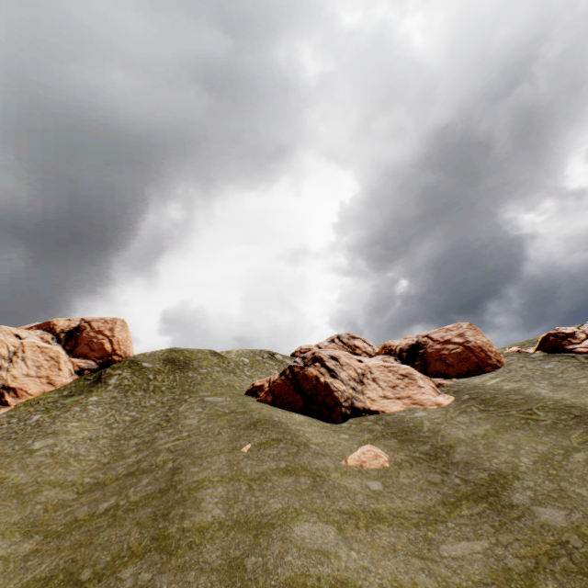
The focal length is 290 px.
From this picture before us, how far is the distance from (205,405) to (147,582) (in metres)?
18.6

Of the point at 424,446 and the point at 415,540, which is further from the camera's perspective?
the point at 424,446

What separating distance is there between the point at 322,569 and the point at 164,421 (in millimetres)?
20207

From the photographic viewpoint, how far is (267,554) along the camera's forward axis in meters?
9.88

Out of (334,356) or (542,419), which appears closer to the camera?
(542,419)

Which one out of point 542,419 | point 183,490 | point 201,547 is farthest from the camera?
point 542,419

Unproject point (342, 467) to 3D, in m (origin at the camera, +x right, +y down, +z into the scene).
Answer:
(2.57, 9.24, 15.68)

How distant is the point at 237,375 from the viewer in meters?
40.0

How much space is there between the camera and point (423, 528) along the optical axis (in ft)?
37.2

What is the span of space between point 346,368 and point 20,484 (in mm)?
24001

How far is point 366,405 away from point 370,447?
6.81 m

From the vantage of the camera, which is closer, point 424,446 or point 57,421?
point 424,446

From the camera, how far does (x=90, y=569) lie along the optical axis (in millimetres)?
10633

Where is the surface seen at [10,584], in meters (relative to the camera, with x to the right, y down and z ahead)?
(-10.22, 10.49, 10.60)

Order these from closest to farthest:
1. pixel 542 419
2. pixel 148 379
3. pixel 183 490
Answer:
1. pixel 183 490
2. pixel 542 419
3. pixel 148 379

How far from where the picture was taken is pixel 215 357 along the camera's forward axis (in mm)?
43531

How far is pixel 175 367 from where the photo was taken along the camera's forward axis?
38.5 meters

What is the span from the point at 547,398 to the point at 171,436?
25.4 metres

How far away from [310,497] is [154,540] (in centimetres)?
627

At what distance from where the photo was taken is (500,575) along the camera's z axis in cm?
912

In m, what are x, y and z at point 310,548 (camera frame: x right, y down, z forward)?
(0.55, 8.66, 10.02)

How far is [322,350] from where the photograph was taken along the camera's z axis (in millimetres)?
31328

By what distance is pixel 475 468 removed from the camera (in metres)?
13.9
